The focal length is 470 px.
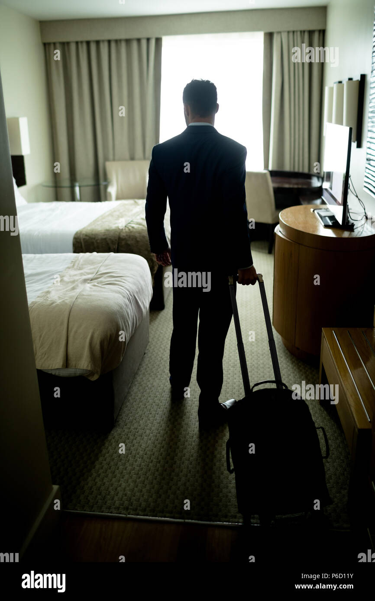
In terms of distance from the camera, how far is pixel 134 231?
3.57m

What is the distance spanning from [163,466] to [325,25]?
4.94m

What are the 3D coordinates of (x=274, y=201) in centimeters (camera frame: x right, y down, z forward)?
(93, -106, 499)

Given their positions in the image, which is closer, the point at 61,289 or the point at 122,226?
the point at 61,289

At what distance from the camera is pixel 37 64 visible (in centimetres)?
545

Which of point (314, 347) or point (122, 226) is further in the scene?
point (122, 226)

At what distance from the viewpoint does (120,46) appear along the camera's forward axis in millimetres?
5438

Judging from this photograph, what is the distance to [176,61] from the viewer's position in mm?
5535

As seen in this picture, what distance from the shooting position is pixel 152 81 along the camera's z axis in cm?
550

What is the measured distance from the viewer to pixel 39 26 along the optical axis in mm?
5426

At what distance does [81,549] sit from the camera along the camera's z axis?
169 cm

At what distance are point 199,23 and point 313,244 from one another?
388cm

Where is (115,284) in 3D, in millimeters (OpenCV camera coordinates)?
(-376, -82, 2430)

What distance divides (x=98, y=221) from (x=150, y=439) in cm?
218

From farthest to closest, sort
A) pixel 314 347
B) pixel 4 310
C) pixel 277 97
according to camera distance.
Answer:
1. pixel 277 97
2. pixel 314 347
3. pixel 4 310

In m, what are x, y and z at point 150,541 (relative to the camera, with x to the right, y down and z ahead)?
(-0.14, 0.89, 1.71)

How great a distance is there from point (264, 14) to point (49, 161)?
3.05 metres

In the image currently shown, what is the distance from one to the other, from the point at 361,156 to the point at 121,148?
134 inches

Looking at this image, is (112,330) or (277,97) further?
(277,97)

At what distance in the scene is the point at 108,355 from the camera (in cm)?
212

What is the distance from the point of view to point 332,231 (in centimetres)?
259

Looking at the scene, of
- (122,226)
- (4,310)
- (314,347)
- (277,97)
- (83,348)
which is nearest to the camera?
(4,310)

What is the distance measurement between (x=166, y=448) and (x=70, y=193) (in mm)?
4629
